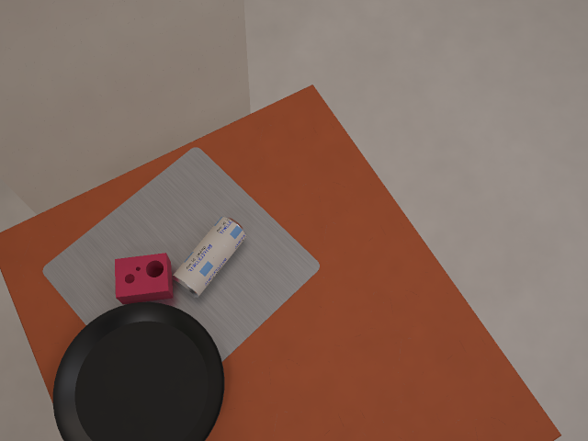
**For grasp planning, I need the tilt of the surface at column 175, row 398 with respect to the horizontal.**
roughly 0 degrees

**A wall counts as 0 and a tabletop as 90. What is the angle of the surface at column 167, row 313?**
roughly 56 degrees

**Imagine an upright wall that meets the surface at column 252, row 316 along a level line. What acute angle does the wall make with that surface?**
roughly 90 degrees

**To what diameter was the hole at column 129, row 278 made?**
roughly 1.6 cm

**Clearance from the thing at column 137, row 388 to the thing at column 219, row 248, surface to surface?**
roughly 2.8 cm

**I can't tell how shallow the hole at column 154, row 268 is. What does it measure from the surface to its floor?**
roughly 4.1 cm

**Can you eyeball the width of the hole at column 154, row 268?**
roughly 2.8 cm

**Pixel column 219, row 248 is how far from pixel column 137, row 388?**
roughly 24.5 cm

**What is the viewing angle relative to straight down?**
roughly 23 degrees

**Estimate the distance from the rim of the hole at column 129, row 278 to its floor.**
roughly 1.2 cm

